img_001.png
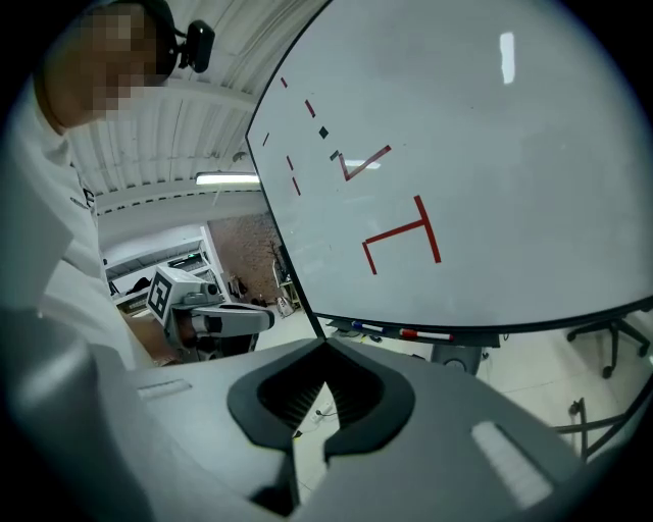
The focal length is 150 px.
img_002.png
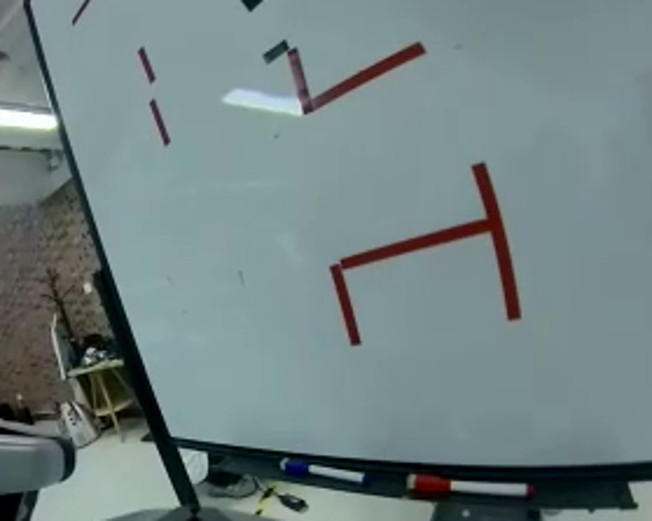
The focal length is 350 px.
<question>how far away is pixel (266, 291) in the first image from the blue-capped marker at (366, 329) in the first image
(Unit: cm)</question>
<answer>438</answer>
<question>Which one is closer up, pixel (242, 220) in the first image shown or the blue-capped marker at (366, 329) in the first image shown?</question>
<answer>blue-capped marker at (366, 329) in the first image shown</answer>
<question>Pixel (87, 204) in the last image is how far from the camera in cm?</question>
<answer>48</answer>
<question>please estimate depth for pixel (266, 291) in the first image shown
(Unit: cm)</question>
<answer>429</answer>
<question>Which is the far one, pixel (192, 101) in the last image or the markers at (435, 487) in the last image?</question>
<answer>pixel (192, 101) in the last image</answer>
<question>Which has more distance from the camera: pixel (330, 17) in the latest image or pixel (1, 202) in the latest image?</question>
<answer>pixel (1, 202) in the latest image</answer>
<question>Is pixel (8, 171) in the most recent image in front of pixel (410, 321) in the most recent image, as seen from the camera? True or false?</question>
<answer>false</answer>
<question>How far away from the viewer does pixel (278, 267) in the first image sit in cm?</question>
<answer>365</answer>
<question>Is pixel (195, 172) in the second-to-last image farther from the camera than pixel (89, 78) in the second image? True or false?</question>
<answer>true</answer>
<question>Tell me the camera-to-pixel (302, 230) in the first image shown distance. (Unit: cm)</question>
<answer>49</answer>
